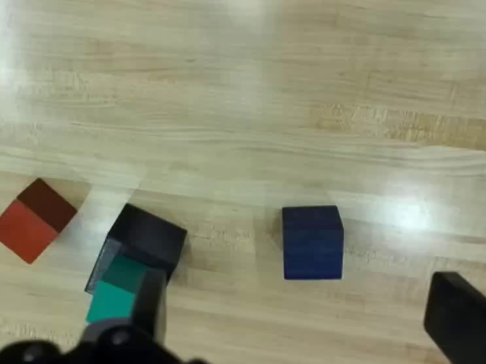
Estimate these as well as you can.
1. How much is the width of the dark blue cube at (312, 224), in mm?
50 millimeters
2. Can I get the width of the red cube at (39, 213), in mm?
48 millimeters
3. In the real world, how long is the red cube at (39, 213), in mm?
68 millimeters
